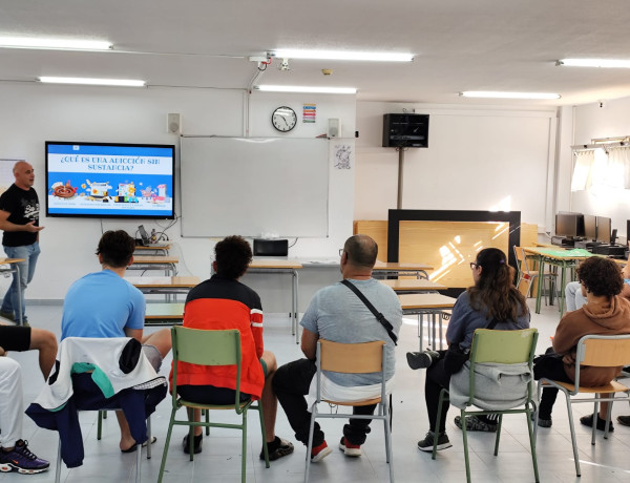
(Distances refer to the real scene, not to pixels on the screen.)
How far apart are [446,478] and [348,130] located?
6089 millimetres

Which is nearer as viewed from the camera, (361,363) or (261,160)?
(361,363)

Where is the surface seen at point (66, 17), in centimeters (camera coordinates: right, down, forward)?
(-180, -163, 506)

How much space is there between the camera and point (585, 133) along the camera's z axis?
9.93 metres

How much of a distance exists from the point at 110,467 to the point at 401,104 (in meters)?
7.47

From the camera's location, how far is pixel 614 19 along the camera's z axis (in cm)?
480

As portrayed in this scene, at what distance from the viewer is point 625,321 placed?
145 inches

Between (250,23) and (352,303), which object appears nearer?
(352,303)

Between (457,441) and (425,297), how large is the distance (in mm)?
1207

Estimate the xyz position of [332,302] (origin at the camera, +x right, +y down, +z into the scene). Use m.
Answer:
(0.08, 0.29, 3.31)

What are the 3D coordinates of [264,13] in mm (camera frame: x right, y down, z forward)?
(-352, -1579, 4816)

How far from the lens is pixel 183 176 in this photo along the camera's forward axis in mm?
8711

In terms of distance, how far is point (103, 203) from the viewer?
859 cm

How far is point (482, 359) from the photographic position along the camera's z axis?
3369 millimetres

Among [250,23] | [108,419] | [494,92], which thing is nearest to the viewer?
[108,419]

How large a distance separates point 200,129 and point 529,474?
20.7 ft

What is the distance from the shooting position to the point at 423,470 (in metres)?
3.58

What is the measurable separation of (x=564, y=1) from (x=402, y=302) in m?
2.17

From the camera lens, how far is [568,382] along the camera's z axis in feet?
12.1

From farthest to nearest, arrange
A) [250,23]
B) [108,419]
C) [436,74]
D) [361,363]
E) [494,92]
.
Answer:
[494,92], [436,74], [250,23], [108,419], [361,363]

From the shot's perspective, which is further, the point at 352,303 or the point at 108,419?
the point at 108,419

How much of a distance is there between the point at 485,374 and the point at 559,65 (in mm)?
4302

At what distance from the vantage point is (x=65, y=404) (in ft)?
10.0
